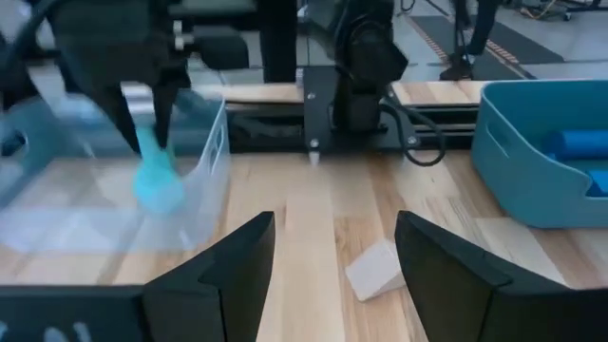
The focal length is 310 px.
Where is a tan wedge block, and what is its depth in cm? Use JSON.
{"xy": [374, 269], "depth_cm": 22.0}
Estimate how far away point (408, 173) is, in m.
0.309
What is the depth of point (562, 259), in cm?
23.3
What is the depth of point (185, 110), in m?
0.310
